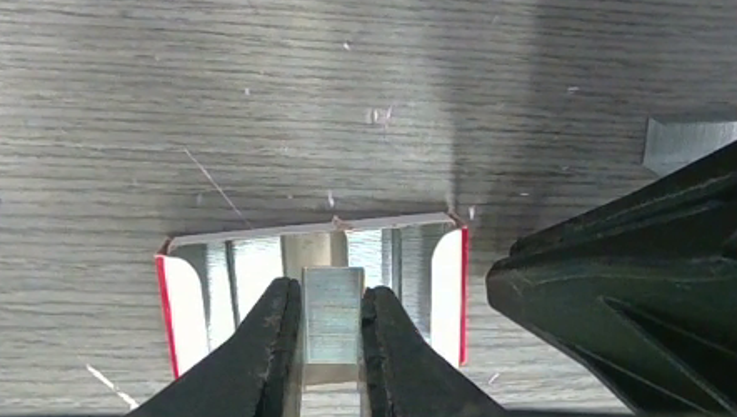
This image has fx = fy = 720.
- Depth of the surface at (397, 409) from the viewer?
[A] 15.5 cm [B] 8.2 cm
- B
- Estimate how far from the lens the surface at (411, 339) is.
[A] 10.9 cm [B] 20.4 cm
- A
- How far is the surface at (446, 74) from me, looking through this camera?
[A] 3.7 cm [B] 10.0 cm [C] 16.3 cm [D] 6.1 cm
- C
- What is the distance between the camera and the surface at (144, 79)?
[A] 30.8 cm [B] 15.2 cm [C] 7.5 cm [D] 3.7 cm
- B
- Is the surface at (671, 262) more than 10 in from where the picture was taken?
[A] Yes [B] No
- B
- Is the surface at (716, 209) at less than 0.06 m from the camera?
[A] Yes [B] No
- B
